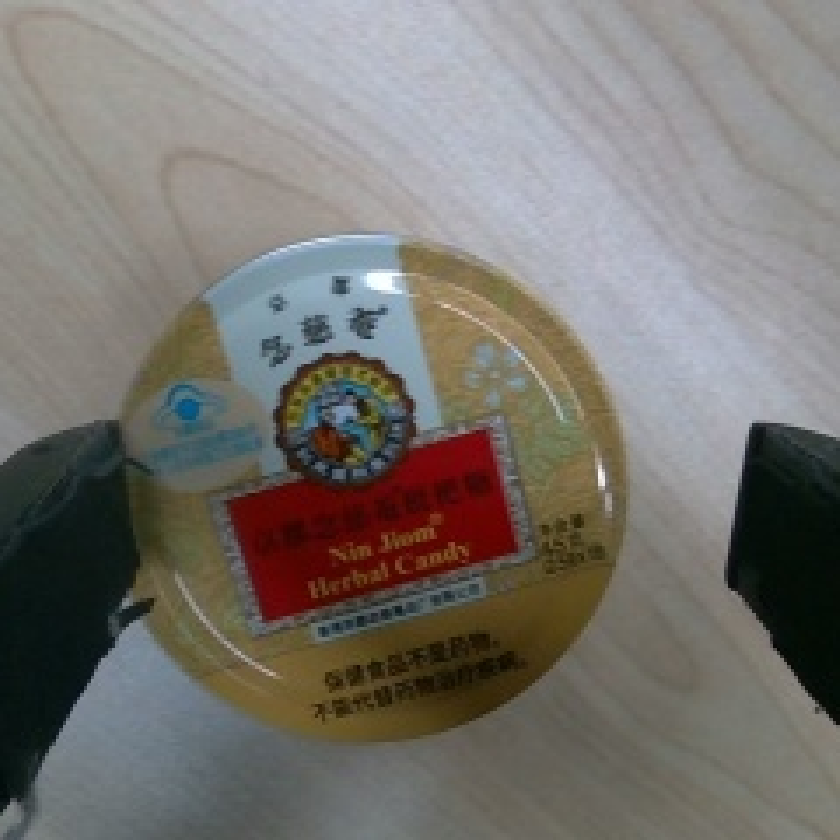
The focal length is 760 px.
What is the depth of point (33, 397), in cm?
12.2
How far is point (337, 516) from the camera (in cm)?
9.0
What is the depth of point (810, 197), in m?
0.122
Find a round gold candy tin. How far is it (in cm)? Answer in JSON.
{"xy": [372, 439], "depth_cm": 8.2}
